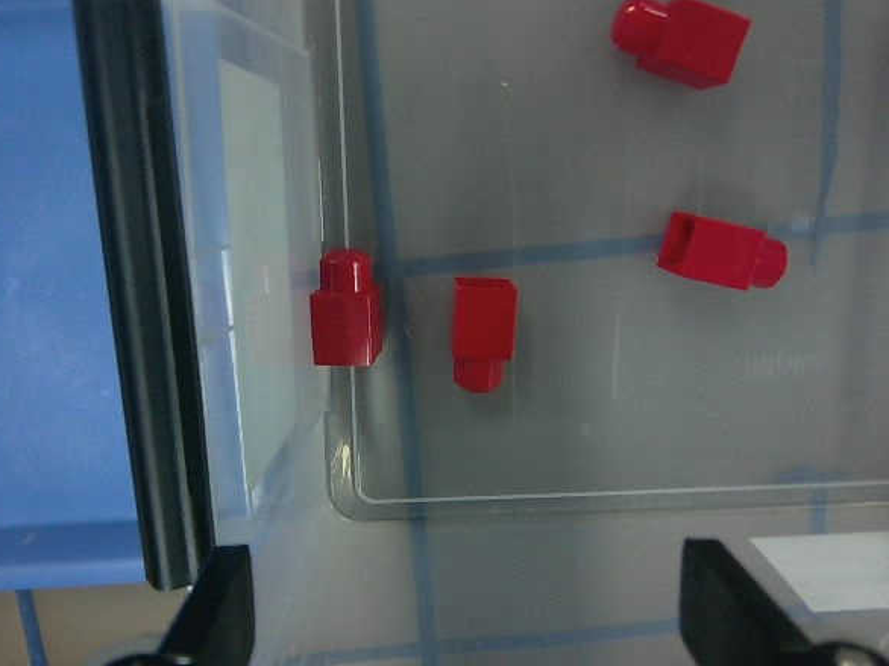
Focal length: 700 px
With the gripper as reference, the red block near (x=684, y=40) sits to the right.
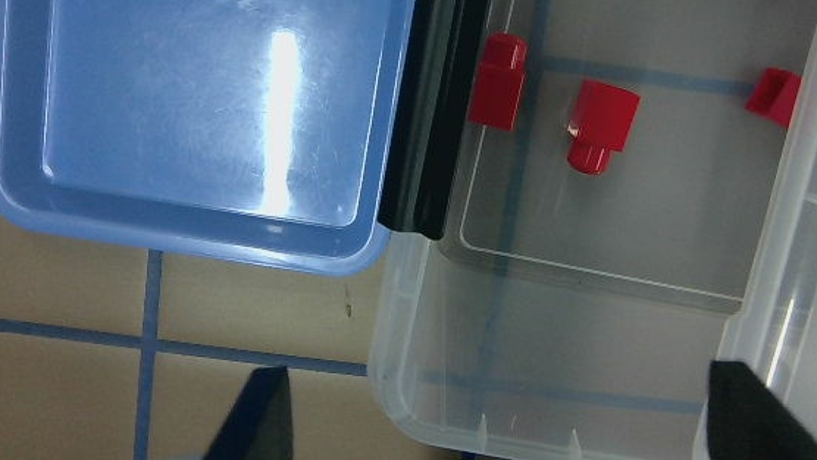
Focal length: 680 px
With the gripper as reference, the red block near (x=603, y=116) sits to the right.
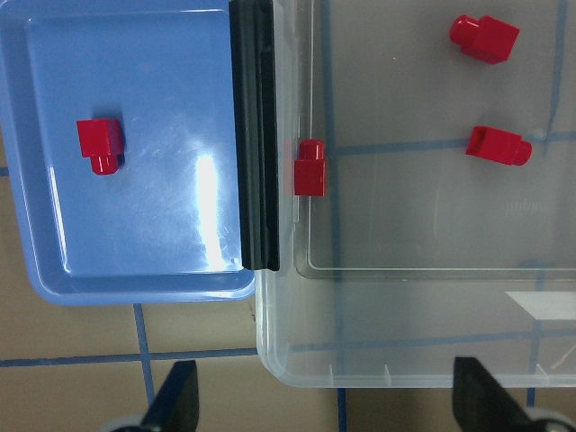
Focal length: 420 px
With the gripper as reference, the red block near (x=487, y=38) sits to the right.
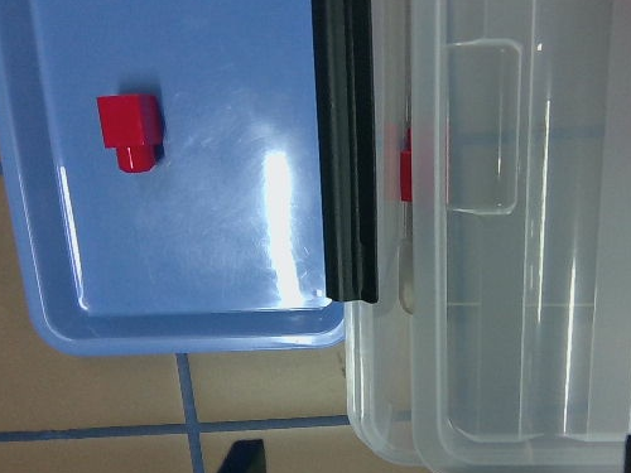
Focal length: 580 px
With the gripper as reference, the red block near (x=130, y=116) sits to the left.
